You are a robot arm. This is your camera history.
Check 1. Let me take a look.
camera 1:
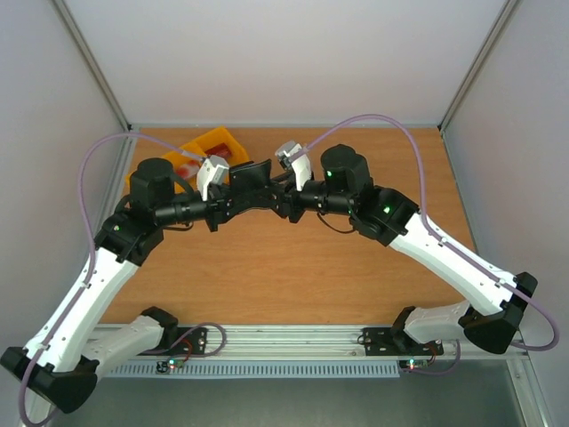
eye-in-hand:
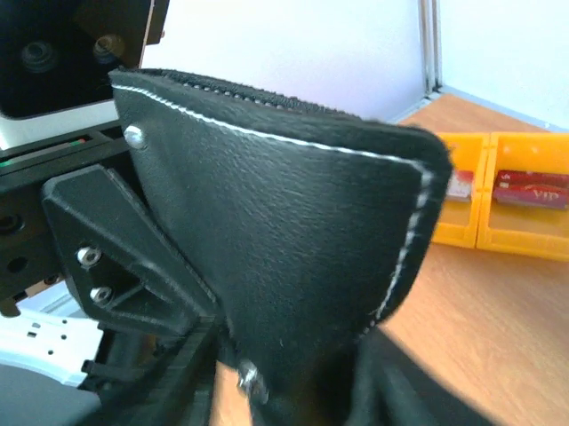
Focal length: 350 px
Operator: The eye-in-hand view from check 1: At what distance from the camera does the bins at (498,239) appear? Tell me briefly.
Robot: Maybe 44.5cm.
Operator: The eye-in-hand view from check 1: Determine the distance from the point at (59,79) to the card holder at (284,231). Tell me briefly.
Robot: Around 9.1cm, point to point.
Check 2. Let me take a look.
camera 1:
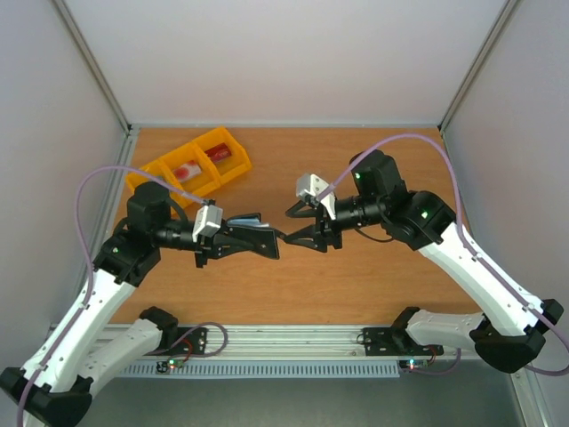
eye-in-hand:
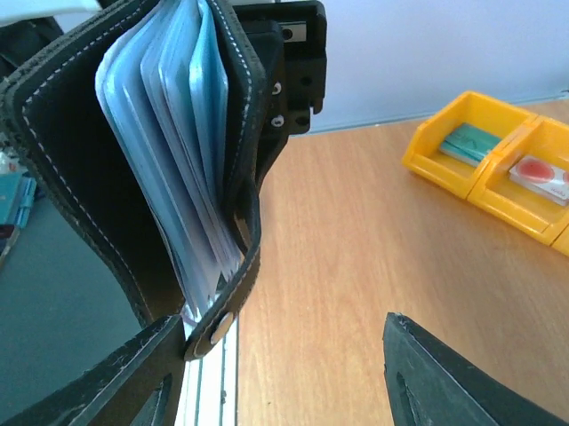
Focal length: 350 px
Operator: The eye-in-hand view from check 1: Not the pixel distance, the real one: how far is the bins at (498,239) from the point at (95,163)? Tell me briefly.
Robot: Best guess: 47.6cm.
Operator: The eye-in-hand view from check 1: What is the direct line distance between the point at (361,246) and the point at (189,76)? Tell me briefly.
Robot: Roughly 5.4cm in a straight line.
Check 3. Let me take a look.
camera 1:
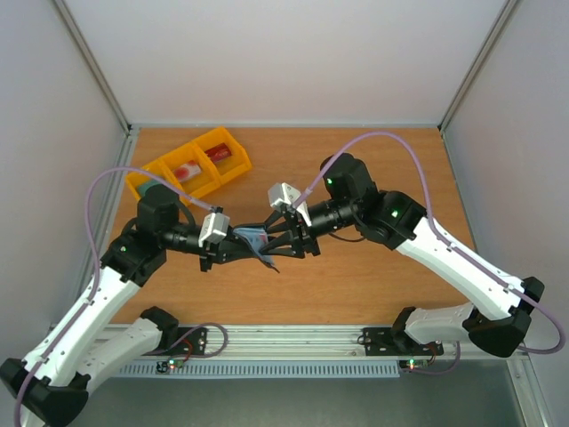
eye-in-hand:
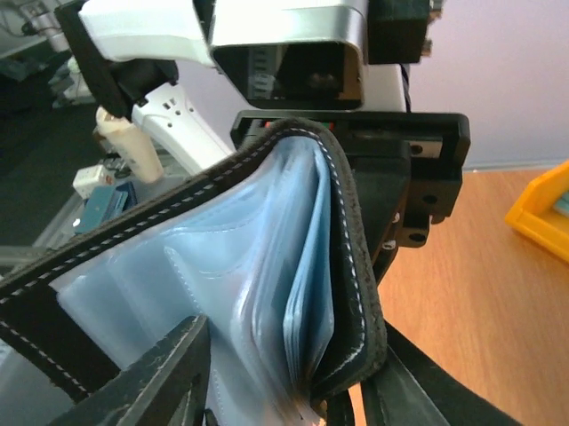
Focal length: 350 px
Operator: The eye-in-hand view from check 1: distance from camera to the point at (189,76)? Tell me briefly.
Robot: Looks like 7.8cm.
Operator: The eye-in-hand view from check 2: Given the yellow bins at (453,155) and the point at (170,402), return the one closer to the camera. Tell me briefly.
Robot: The point at (170,402), by the look of it.
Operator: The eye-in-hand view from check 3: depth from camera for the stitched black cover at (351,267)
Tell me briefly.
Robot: Its depth is about 7.2cm.
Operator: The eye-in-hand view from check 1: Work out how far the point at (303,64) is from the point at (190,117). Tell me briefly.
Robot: They're about 63.8cm apart.
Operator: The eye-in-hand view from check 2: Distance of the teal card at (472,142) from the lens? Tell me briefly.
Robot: Estimated at 60.0cm.
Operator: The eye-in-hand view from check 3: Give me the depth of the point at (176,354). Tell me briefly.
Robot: 7.0cm from the camera.
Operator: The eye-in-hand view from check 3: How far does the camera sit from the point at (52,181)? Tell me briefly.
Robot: Roughly 258.0cm from the viewpoint.
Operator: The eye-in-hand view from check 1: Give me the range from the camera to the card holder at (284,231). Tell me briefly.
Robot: 6.3cm or so.
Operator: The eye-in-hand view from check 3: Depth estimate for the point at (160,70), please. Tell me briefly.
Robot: That's 40.8cm.
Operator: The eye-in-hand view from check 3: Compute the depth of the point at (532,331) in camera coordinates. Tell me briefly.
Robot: Depth: 41.9cm.
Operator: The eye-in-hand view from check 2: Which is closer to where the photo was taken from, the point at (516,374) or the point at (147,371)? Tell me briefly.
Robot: The point at (147,371) is the nearer one.
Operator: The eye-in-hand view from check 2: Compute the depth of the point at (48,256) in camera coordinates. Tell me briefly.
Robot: Approximately 58.8cm.
